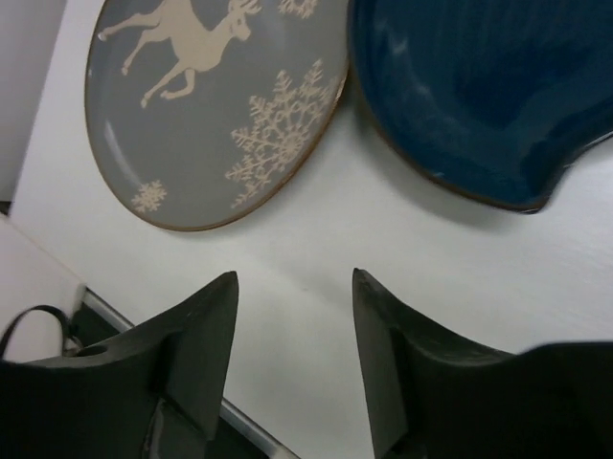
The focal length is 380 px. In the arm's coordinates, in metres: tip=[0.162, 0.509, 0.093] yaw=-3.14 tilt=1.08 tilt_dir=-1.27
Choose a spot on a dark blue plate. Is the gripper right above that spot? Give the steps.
Dark blue plate: at (488, 91)
Spot straight below the gripper: (351, 280)
Offset right in the picture ≈ 0.073 m
Offset up in the picture ≈ 0.072 m
Picture right, in the arm's axes = (cos(yaw), sin(yaw)) = (cos(-3.14), sin(-3.14)) = (-1.000, -0.002)
Picture up, in the arm's axes = (-sin(yaw), cos(yaw)) = (0.002, -1.000)
Move = offset right * picture right + offset up * picture up = 0.073 * (-1.000, -0.002) + 0.072 * (0.002, -1.000) = (-0.073, -0.072) m
Goal = tip + move = (0.162, 0.509) + (-0.073, -0.072) = (0.089, 0.437) m
Distance to move = sqrt((-0.073)^2 + (-0.072)^2) = 0.103 m
Lined up (within 0.02 m)? 0.103 >= 0.02, so no
